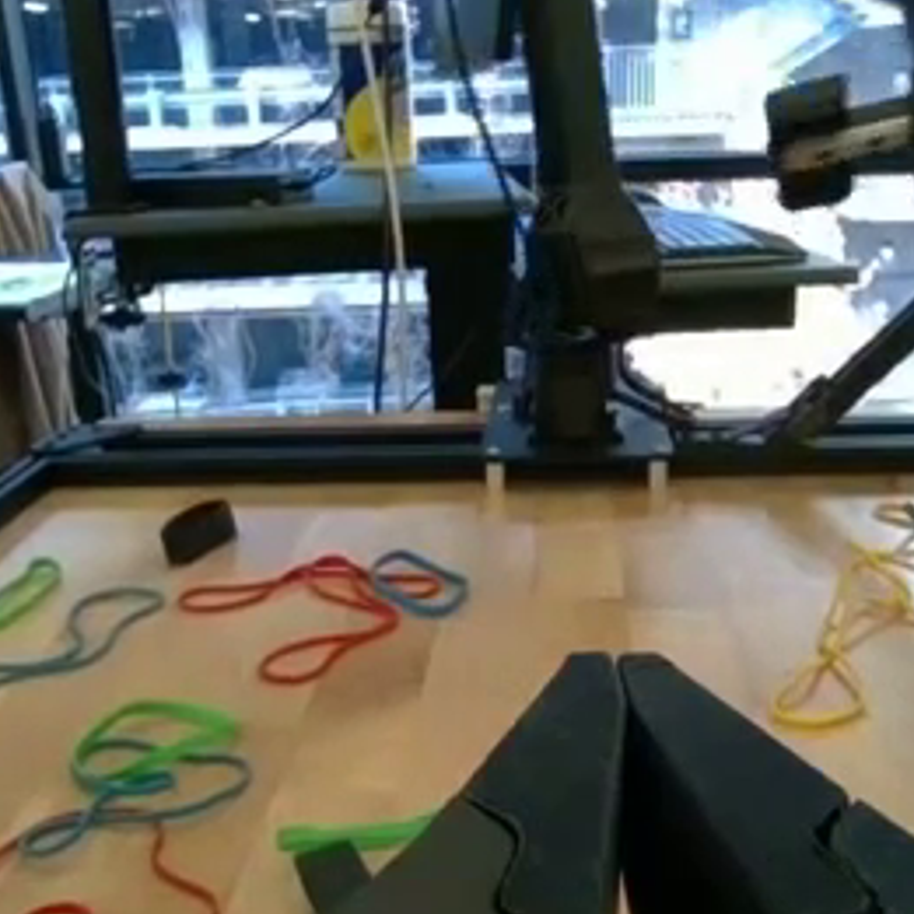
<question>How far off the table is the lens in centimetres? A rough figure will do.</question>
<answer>Approx. 25 cm</answer>
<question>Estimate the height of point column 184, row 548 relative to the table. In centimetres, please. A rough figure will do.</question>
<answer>Approx. 0 cm</answer>
